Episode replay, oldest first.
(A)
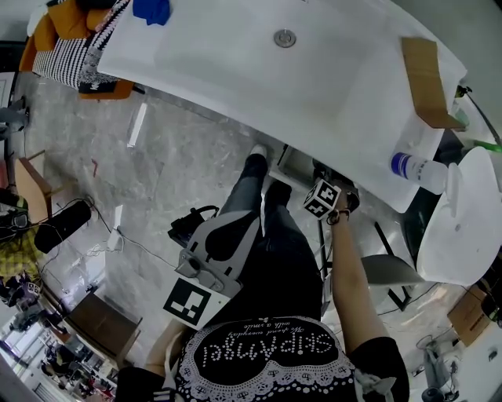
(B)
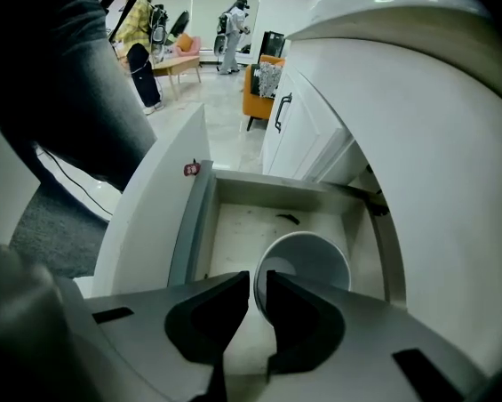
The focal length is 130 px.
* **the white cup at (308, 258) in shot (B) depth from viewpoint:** 4 inches.
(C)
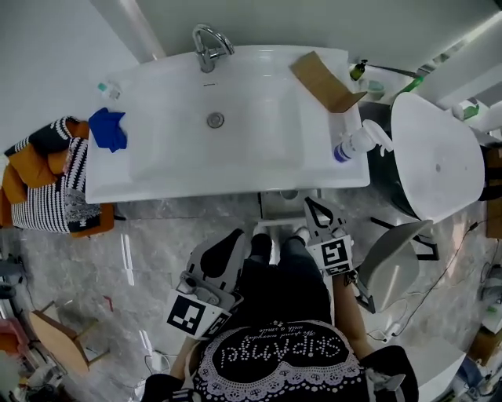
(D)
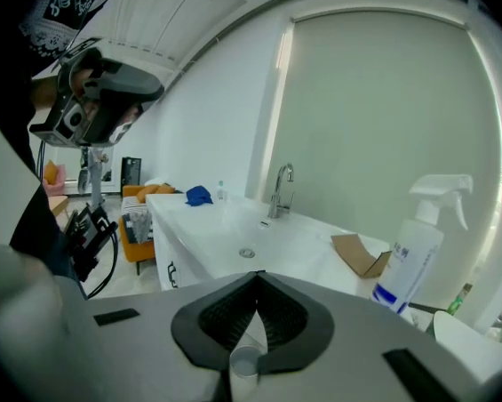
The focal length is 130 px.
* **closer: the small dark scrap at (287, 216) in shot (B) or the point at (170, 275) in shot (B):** The point at (170, 275) in shot (B).
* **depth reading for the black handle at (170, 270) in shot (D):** 19 inches.
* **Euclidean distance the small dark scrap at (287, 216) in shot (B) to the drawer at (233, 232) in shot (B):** 3 inches.
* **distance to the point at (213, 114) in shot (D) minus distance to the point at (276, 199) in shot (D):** 19 inches.
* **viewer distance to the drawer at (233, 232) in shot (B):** 7 inches.
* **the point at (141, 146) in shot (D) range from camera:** 118 inches.
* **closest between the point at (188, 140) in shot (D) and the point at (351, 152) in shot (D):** The point at (351, 152) in shot (D).
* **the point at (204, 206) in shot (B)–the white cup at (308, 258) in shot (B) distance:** 4 inches.
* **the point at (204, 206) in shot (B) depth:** 5 inches.
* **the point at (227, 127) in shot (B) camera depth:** 46 inches.
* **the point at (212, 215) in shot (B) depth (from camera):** 6 inches.
